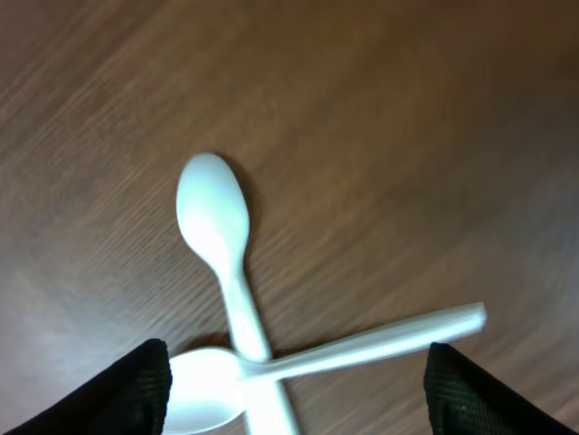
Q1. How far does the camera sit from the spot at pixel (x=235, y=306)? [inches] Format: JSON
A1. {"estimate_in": 7.3}

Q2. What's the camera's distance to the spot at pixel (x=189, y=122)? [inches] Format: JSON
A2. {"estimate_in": 7.4}

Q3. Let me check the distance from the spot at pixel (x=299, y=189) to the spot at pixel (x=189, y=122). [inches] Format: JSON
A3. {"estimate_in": 2.4}

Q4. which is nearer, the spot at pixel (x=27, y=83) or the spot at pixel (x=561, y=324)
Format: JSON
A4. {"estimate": "spot at pixel (x=561, y=324)"}

